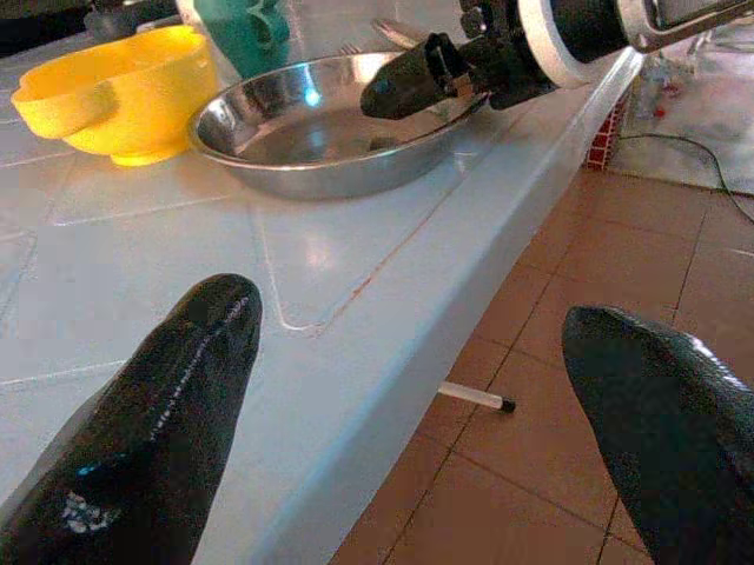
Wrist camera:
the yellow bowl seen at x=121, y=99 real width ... 10.5 centimeters
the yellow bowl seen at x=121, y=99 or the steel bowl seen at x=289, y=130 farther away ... the steel bowl
